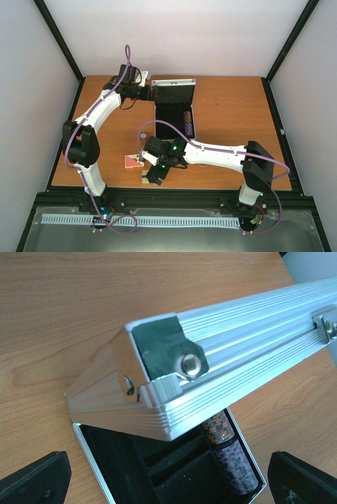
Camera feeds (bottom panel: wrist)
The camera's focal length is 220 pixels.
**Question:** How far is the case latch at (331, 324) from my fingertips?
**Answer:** 9.6 cm

